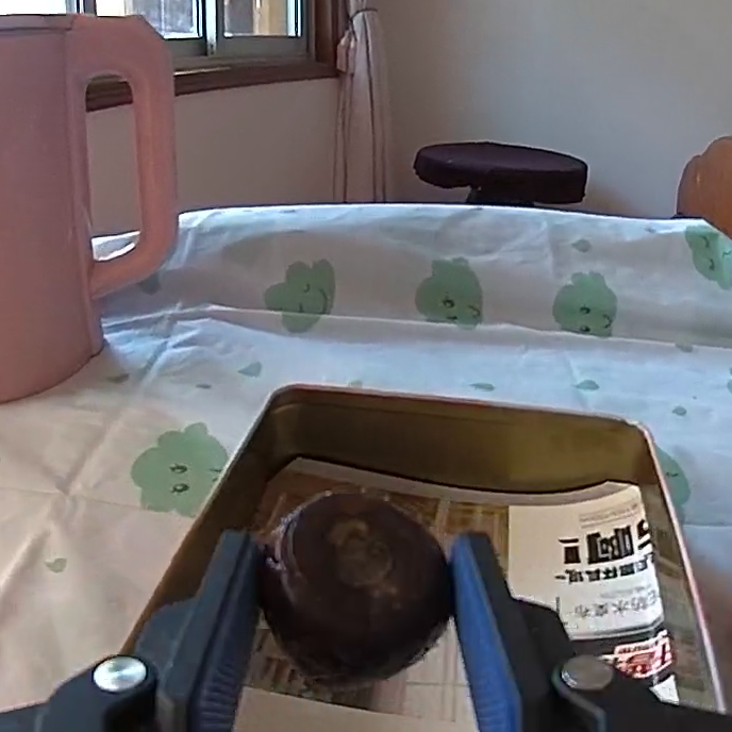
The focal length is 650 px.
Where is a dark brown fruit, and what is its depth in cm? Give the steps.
Location: (355, 594)
Opposite edges: (301, 503), (406, 667)
Apparent size = √((406 − 301)² + (667 − 503)²) = 195 px
Physical size ≈ 3.6 cm
Distance from the camera = focal length × physical size ÷ apparent size = 650 × 3.6 ÷ 195 = 12.0 cm
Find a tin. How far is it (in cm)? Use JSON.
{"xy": [479, 456], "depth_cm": 26.1}
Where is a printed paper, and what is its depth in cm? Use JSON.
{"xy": [584, 552], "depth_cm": 23.1}
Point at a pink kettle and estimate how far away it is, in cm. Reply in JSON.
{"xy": [1, 210], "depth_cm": 30.2}
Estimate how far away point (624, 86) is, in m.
2.149
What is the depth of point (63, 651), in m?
0.191
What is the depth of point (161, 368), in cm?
36.7
